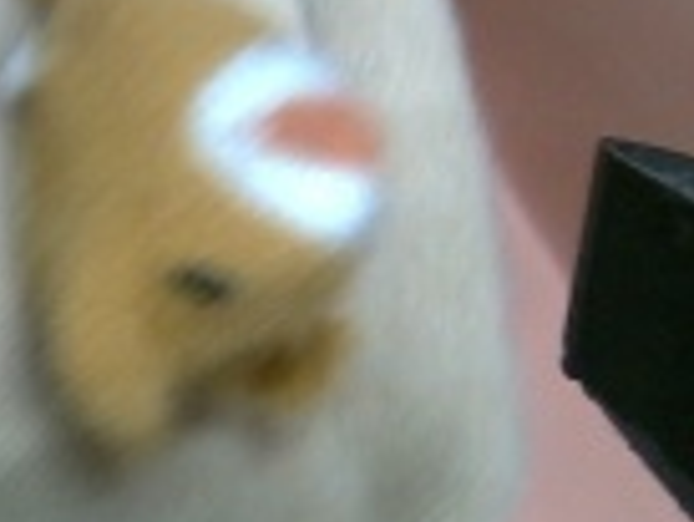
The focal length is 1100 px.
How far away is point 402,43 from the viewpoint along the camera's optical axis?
141 mm

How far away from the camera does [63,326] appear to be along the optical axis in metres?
0.098

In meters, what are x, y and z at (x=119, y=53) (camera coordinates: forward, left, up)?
(0.102, 0.021, 0.020)

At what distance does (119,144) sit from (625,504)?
0.111 m

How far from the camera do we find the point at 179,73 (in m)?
0.102

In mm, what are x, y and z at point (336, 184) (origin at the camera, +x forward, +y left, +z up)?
(105, 1, 7)

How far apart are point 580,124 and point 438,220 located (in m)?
0.045

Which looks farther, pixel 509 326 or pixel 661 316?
pixel 509 326

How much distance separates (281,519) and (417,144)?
49mm

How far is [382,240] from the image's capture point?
0.419 feet

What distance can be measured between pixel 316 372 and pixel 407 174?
32 millimetres

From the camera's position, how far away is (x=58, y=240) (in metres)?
0.099

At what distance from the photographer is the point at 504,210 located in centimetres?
18.5

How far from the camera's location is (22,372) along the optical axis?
0.099 m

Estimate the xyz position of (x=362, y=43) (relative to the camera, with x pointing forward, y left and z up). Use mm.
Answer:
(139, -2, 27)

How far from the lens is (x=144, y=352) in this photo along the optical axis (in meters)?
0.100

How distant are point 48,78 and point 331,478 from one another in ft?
0.156

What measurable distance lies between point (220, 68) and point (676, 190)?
3.9 centimetres

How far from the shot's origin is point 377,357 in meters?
0.121
